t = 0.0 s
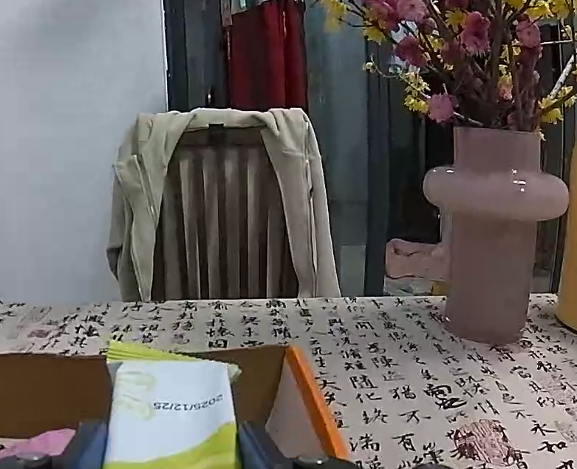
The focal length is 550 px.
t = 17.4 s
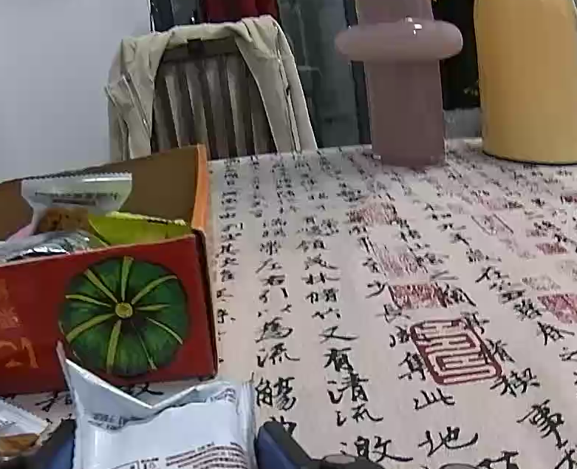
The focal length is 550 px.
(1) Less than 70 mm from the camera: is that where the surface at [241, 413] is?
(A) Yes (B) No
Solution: (B) No
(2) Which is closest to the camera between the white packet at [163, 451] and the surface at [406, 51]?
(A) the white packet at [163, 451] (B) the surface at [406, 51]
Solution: (A) the white packet at [163, 451]
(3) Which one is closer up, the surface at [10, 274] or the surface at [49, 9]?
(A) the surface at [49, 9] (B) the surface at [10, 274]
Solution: (B) the surface at [10, 274]
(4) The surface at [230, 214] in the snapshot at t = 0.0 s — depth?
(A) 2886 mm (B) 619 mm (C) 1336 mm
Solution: (C) 1336 mm
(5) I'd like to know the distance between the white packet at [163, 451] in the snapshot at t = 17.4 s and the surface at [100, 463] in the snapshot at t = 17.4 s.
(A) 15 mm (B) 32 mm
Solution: (A) 15 mm
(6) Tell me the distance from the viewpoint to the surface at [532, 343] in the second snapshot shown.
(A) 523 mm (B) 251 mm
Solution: (B) 251 mm
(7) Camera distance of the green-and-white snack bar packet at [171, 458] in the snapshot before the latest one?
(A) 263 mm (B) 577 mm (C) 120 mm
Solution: (C) 120 mm
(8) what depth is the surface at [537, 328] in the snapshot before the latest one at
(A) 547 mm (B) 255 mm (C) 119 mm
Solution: (A) 547 mm
